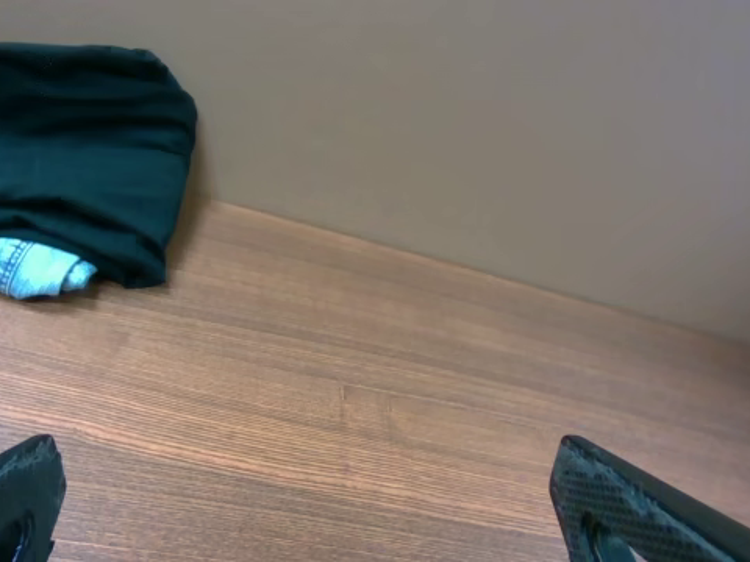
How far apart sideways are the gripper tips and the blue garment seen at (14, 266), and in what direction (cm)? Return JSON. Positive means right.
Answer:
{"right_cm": -20.9}
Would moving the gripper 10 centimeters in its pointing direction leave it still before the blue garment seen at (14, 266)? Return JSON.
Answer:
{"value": true}
